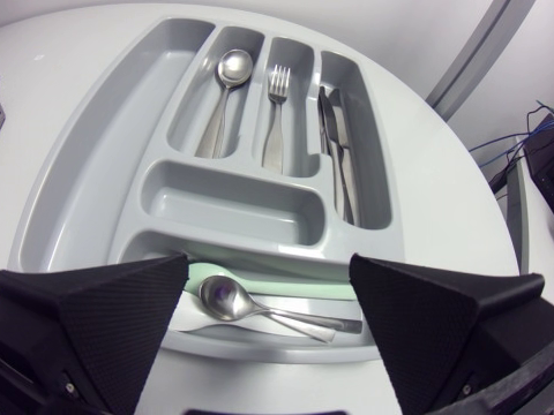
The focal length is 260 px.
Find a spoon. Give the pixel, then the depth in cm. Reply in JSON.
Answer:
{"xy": [223, 297], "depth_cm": 15.7}

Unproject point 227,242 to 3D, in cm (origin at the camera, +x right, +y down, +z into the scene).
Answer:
(-2.9, 2.1, 15.6)

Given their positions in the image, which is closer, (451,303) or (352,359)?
(451,303)

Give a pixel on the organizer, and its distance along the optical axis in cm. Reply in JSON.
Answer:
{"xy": [87, 196], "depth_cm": 17.7}

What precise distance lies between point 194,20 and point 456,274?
37.1cm

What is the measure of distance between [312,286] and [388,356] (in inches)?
4.58

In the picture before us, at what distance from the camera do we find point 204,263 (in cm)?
16.8

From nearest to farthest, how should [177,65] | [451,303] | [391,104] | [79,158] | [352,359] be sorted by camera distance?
[451,303]
[352,359]
[79,158]
[177,65]
[391,104]

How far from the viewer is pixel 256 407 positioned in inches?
5.55

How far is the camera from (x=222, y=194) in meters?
0.192

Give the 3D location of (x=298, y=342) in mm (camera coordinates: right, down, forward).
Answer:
(15, 96, 168)

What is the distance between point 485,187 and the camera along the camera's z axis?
364 millimetres

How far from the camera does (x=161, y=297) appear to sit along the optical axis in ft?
0.284

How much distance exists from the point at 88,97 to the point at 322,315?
0.869ft

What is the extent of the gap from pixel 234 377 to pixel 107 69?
0.928 ft

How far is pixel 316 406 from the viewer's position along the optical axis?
0.491 feet

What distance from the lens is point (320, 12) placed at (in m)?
0.489

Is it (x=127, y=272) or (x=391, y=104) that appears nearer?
(x=127, y=272)

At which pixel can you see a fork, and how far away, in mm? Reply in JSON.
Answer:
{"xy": [277, 110], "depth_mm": 281}

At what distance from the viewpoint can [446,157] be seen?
1.180ft
